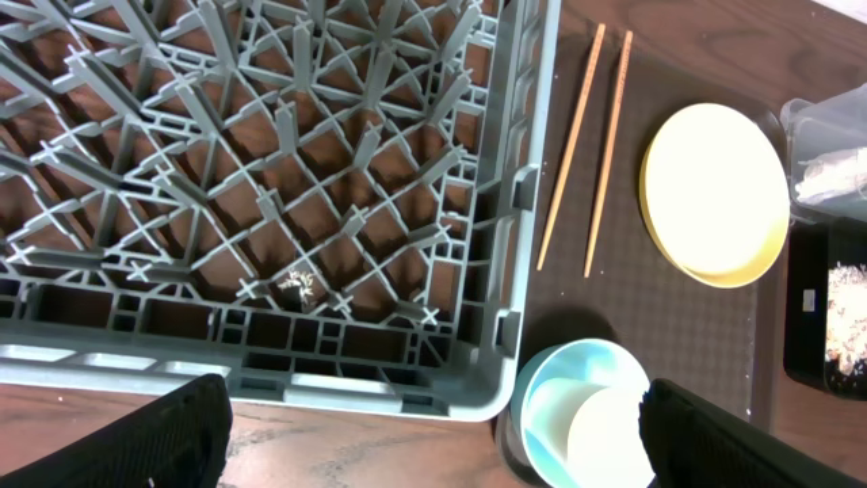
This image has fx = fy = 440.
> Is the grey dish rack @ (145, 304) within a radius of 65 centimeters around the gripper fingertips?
Yes
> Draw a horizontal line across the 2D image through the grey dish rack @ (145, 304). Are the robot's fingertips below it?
Yes
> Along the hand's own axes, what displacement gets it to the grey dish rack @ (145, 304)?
19.5 centimeters left, then 9.2 centimeters down, then 17.4 centimeters forward
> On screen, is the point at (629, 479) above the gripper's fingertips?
No
